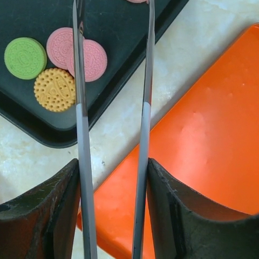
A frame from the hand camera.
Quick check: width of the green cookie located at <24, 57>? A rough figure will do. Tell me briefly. Around 47 mm across.
